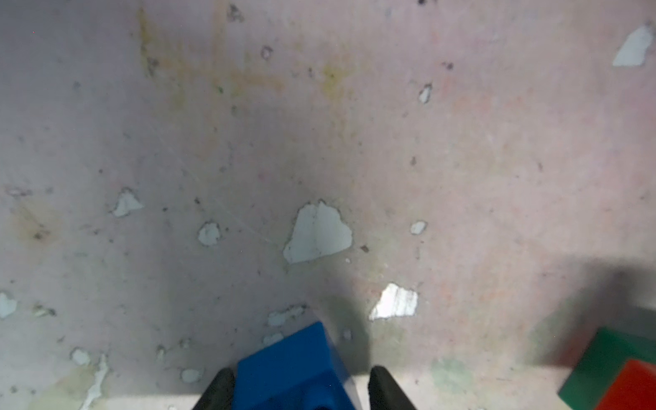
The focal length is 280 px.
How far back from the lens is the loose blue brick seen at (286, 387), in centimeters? about 7.5 centimeters
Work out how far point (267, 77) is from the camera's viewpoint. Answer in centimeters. about 7.0 centimeters
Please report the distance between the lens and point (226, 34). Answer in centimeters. about 6.6 centimeters
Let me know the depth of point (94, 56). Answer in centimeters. about 6.2 centimeters
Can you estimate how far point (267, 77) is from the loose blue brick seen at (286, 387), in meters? about 0.076 meters
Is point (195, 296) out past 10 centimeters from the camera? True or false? false
